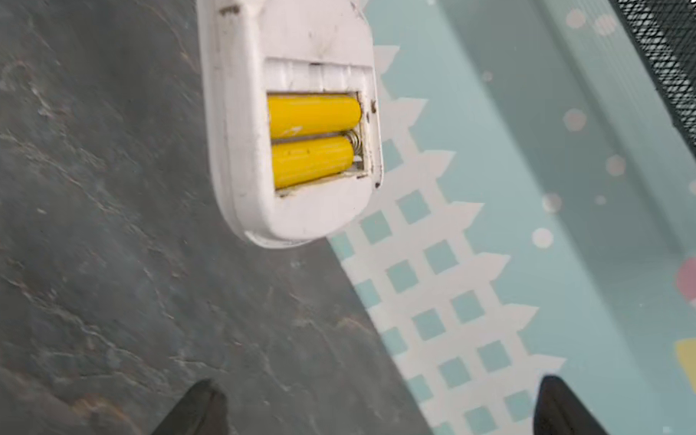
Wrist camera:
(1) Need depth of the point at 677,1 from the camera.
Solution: 321 millimeters
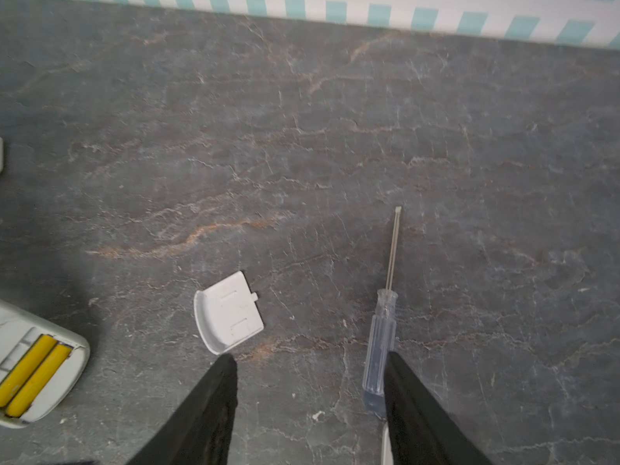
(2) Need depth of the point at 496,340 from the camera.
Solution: 194 millimeters
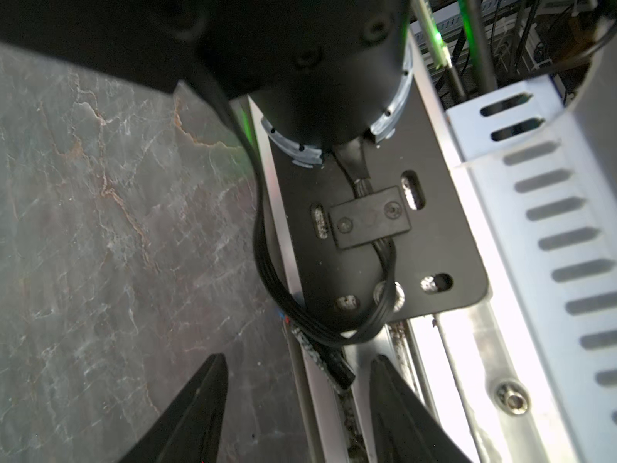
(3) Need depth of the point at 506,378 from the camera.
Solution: 99 millimeters
